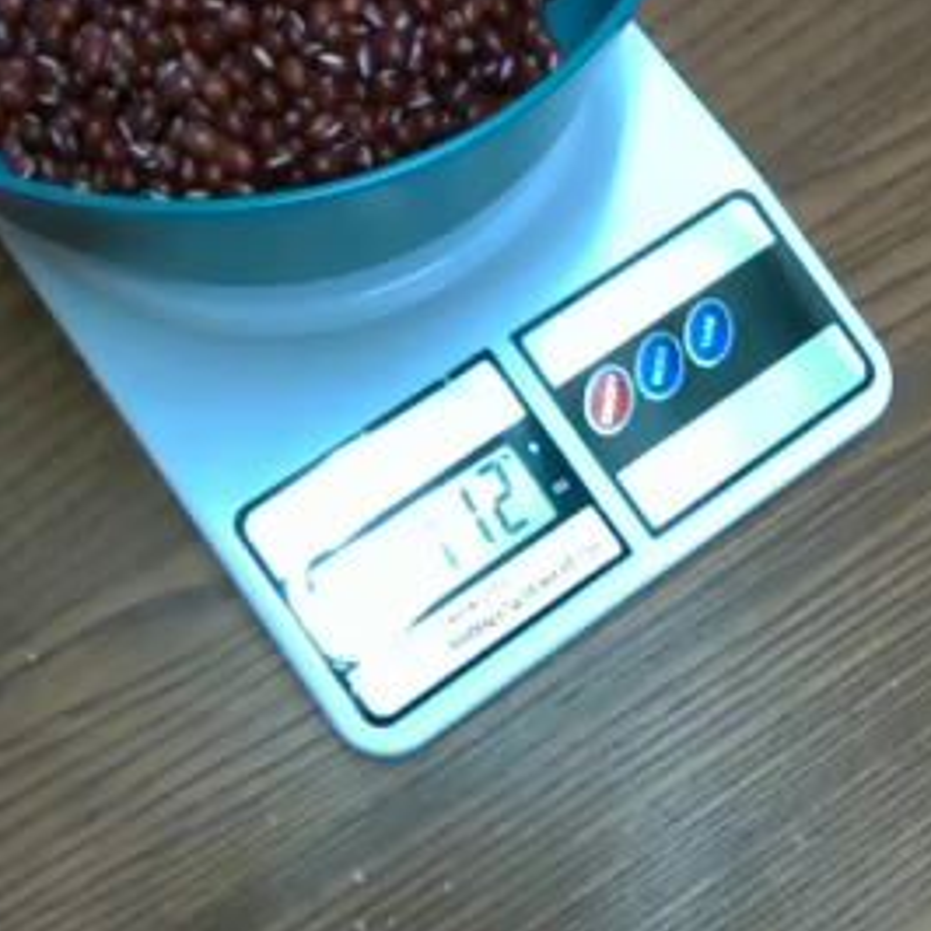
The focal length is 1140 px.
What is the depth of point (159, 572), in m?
0.257
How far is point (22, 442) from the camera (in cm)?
26.2
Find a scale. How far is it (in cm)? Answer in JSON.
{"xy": [460, 432], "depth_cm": 25.0}
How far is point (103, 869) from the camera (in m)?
0.242
